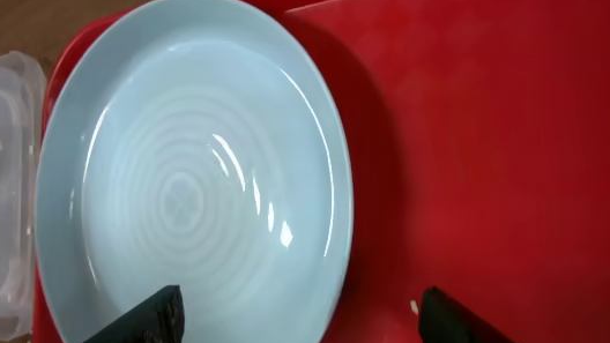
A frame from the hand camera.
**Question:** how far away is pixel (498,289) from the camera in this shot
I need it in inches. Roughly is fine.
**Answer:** 5 in.

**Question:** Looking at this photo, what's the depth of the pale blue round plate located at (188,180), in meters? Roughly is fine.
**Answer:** 0.18 m.

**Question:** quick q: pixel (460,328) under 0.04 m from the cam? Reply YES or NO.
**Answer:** NO.

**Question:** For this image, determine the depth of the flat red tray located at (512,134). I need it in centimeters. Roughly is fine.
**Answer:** 12 cm.

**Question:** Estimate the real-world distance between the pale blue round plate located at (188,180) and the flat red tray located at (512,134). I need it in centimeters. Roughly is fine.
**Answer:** 14 cm.

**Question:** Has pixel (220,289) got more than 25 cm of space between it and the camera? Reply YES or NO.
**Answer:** NO.

